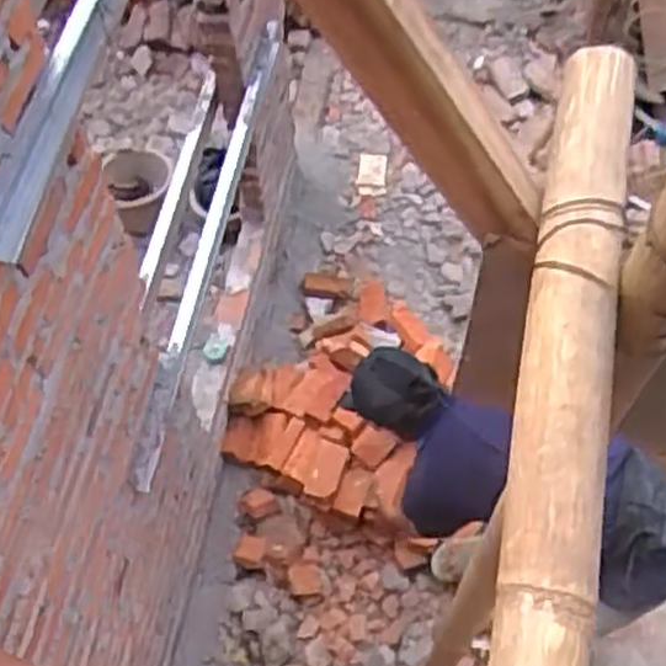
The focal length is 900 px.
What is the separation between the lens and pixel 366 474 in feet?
8.025

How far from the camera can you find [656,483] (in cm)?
166.6

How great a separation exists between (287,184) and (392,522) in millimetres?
1165

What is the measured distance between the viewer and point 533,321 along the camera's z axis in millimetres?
616

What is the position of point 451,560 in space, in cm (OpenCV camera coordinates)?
(31.6, 60.4, 241.1)

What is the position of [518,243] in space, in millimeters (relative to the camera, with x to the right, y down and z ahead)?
(147, -71, 711)

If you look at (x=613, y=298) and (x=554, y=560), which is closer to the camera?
(x=554, y=560)

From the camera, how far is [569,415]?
571 millimetres

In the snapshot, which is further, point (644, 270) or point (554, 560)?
point (644, 270)

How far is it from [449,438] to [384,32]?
1.301m

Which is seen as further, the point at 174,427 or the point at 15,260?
the point at 174,427

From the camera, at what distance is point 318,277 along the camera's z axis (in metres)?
2.904

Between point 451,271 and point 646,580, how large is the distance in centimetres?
136.2

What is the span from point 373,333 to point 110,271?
1.263 meters

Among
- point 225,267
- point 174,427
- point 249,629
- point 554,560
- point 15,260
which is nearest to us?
point 554,560

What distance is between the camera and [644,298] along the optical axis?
623 mm

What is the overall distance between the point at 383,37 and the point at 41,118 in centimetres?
82.2

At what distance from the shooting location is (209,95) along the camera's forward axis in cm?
230.2

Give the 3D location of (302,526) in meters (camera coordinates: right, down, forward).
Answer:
(-0.085, 0.538, 2.535)

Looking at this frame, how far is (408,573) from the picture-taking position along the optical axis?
2444 millimetres

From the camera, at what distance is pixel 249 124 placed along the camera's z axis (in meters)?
2.290

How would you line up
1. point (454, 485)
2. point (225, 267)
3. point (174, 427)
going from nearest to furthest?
point (454, 485), point (174, 427), point (225, 267)

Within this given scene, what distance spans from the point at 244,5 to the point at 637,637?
1.937 metres
